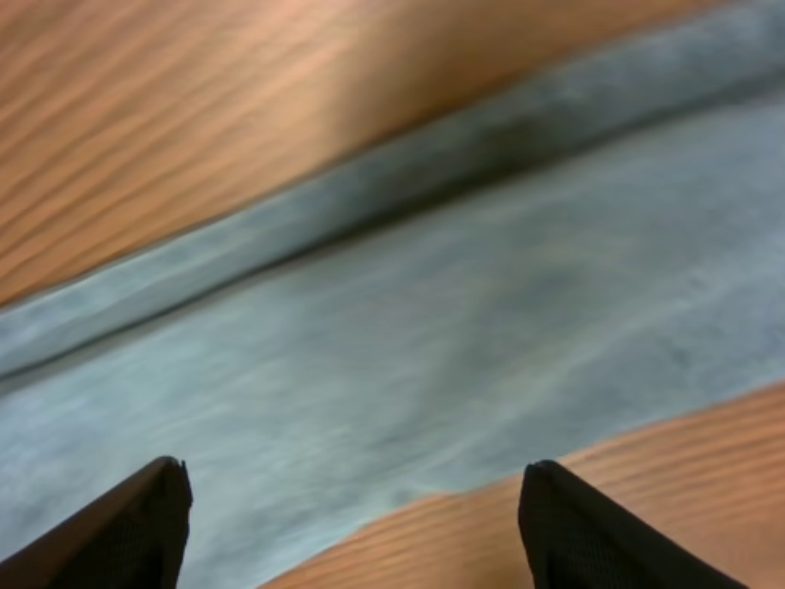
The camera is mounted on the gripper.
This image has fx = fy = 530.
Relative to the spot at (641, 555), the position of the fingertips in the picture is higher.
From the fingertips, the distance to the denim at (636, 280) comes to 181 mm.
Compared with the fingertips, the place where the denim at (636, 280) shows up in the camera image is higher.
